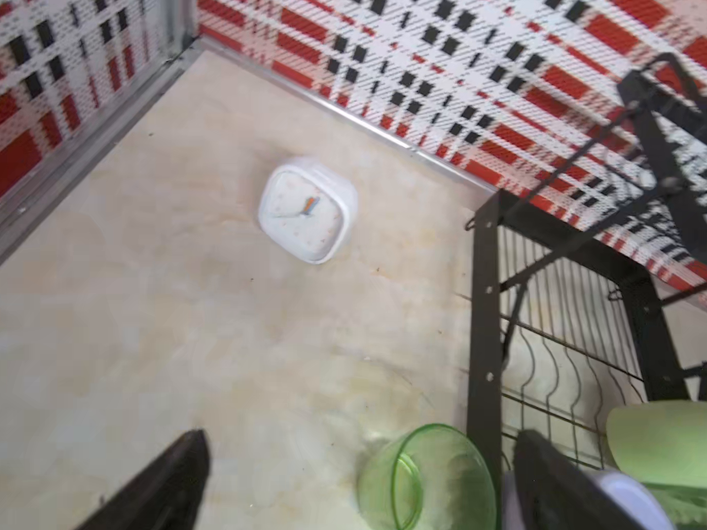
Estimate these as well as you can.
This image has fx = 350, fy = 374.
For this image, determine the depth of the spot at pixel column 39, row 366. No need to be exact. ~27 cm
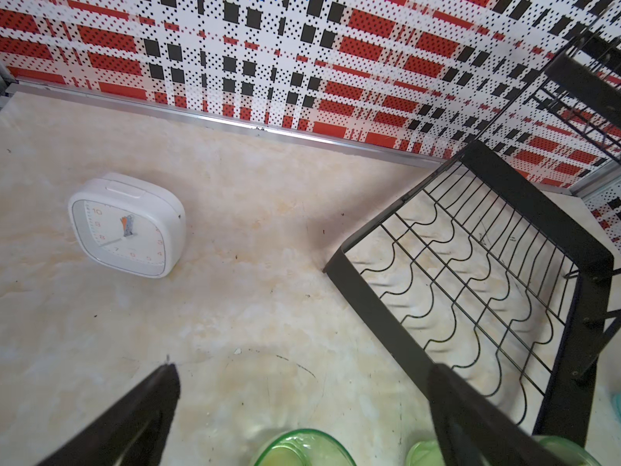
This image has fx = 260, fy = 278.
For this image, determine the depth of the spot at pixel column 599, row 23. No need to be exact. ~40 cm
